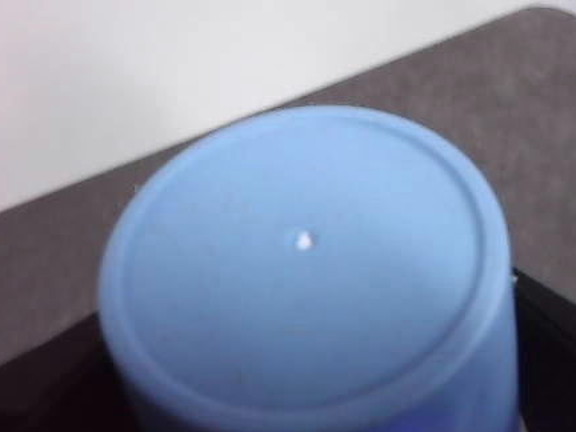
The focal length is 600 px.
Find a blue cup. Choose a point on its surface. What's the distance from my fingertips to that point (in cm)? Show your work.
Where the fingertips would meet: pixel (336, 283), depth: about 13.3 cm
Blue cup: pixel (307, 292), depth: about 8.2 cm
Forward = object depth - fingertip depth = 8.2 - 13.3 = -5.1 cm
Right of the fingertips: about -0.4 cm
Down from the fingertips: about -0.9 cm
Straight-line distance = sqrt(forward^2 + right^2 + down^2) = sqrt((-5.1)^2 + (-0.4)^2 + (-0.9)^2) = 5.2 cm
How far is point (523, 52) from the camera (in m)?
0.946
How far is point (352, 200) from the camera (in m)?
0.091
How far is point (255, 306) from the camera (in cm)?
8.2
